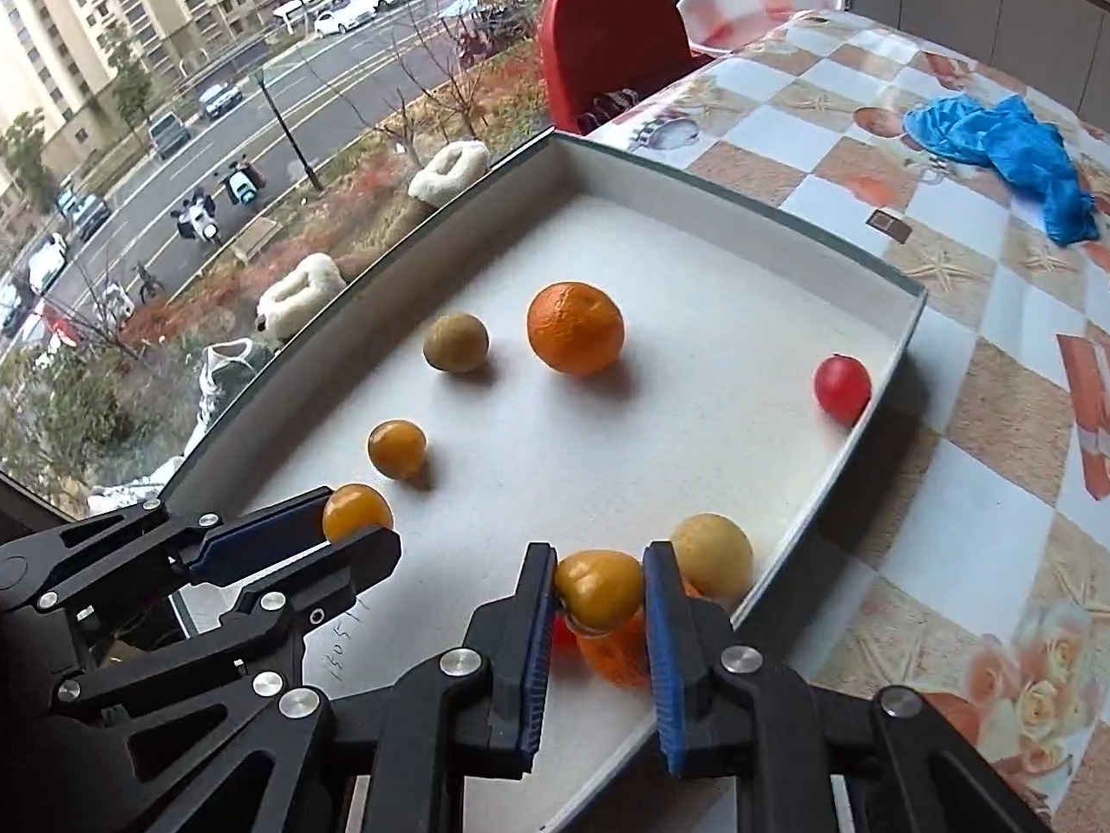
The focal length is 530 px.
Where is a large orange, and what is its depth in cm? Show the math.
Location: (572, 318)
Endpoints: (527, 328), (624, 328)
Span in pixels = 624 - 527 = 97 px
True span: about 3.6 cm
Distance from the camera = focal length * true span / span in pixels = 530 * 3.6 / 97 = 19.7 cm
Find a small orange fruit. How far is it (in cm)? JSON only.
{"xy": [355, 506], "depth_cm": 14.8}
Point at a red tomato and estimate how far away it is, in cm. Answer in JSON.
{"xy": [842, 384], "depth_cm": 18.0}
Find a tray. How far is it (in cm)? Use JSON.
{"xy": [731, 294], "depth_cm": 22.7}
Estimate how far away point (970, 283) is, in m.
0.22
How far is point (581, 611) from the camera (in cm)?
11.0
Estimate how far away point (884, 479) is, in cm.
17.8
